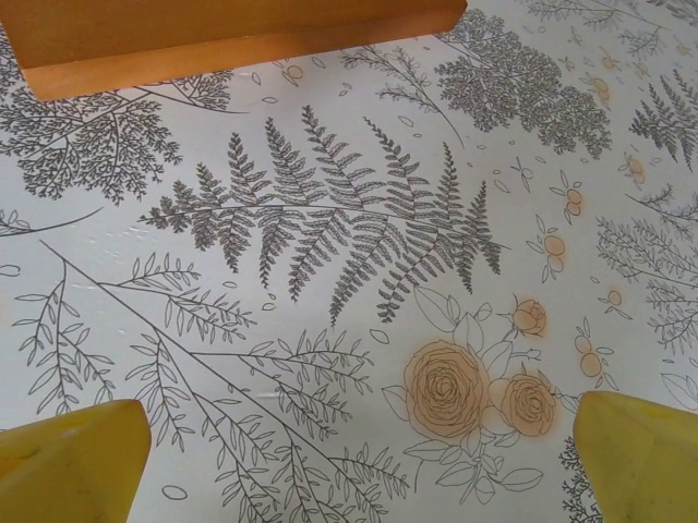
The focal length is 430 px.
Need the closer of the point at column 670, row 239 and the point at column 262, row 311 to the camera. Tell me briefly.
Answer: The point at column 262, row 311 is closer.
how far is it the point at column 111, row 277 to the point at column 670, row 239
Tell me briefly.
Answer: Around 11.6in, point to point.
Tell me how far into the scene the point at column 669, row 454 sits, measured from the camera. Tell me briefly.
Answer: Depth: 2.6in.
How far away from the viewer does the point at column 590, row 147 sit? Tell me briefly.
Answer: 10.0in.
How far would I have to move to get from the point at column 669, row 454 to the point at column 590, row 147 in a straight line? Tell me briefly.
Answer: Somewhere around 9.1in.
Determine whether the point at column 618, row 503 is positioned farther from the camera than the point at column 147, row 251. Reply YES or NO.
Answer: NO
From this vantage point, how far off is the point at column 111, row 277? Tell me briefly.
Answer: Estimated at 5.9in.
